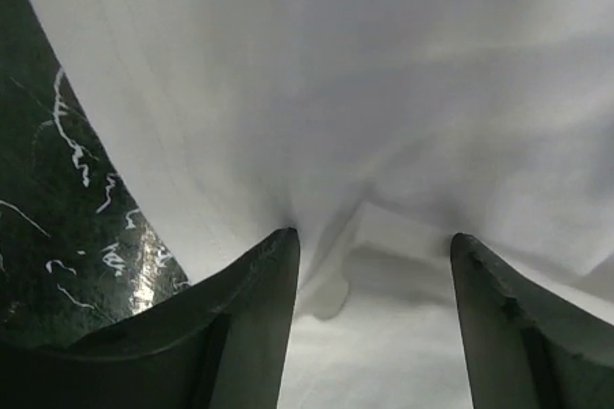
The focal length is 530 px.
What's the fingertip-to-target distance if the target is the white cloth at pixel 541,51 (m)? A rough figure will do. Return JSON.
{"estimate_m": 0.07}
